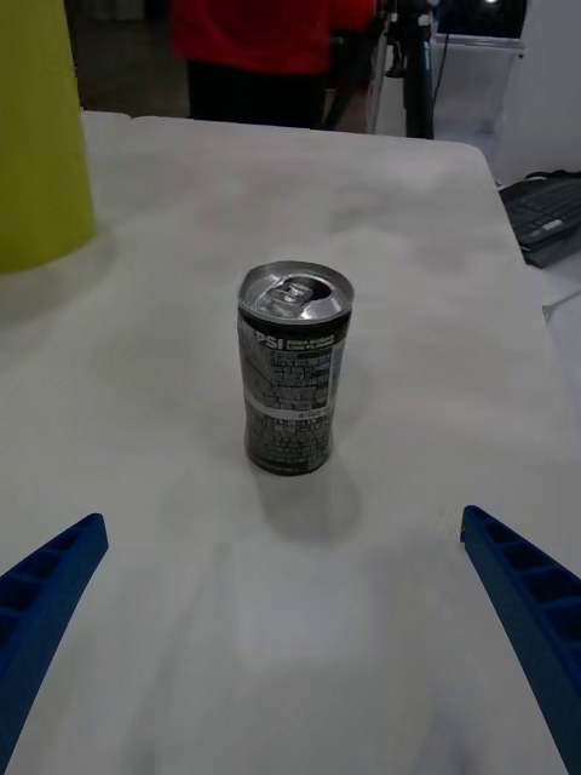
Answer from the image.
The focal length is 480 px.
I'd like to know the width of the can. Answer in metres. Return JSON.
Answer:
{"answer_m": 0.05}
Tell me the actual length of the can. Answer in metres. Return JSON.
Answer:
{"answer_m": 0.11}
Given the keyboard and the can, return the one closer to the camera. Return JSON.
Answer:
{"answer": "can"}
